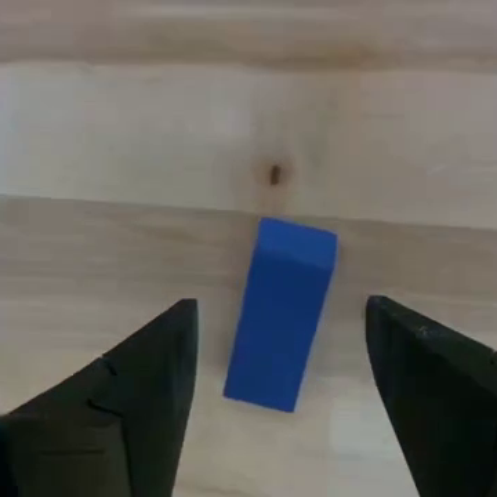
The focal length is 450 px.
The true width of the blue eraser block is 1.8 centimeters.
